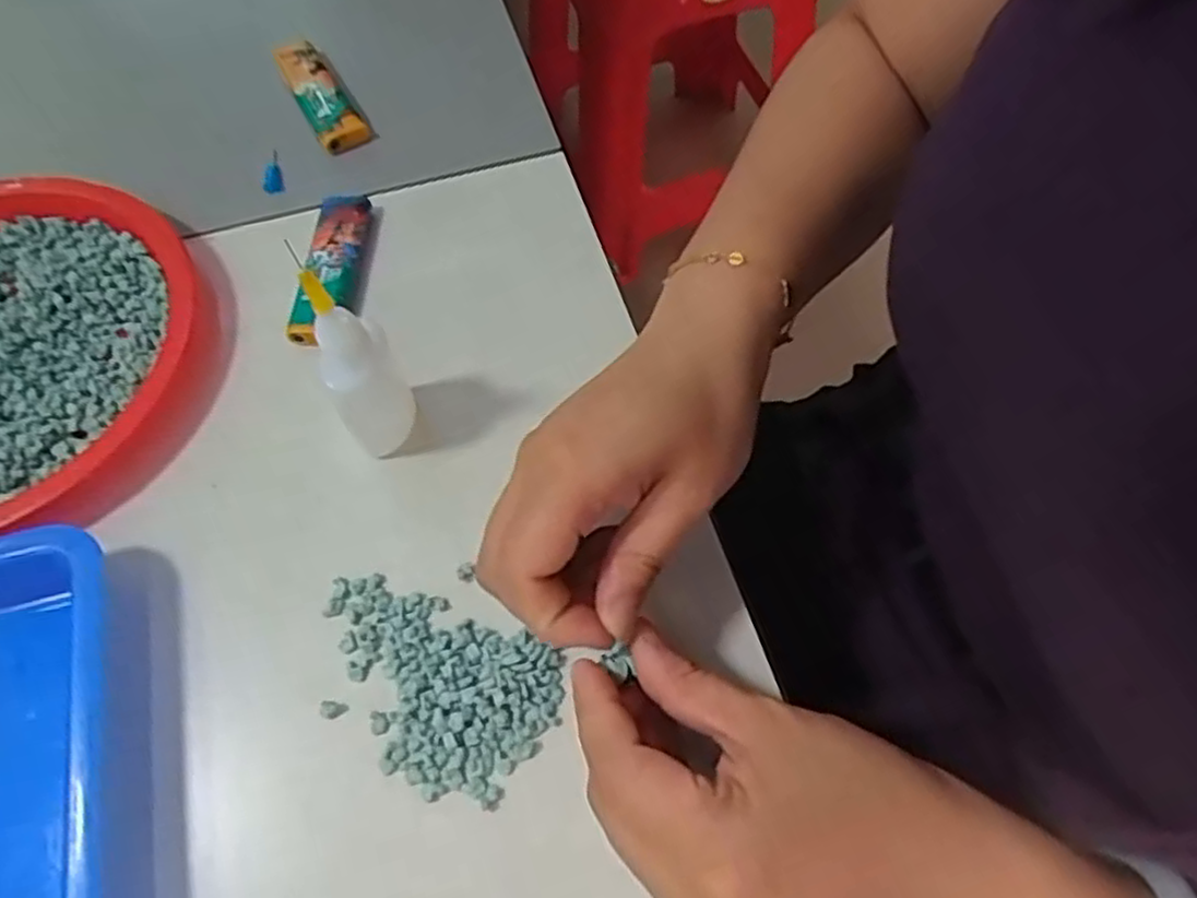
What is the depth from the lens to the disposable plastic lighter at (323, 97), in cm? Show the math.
Edges: (292, 43), (352, 149)
Physical span parallel to the image plane ≈ 6.2 cm
Apparent span = √((352 − 292)² + (149 − 43)²) = 122 px
Focal length ≈ 790 px
Depth = focal length × physical span / apparent span = 790 × 6.2 / 122 = 40.1 cm
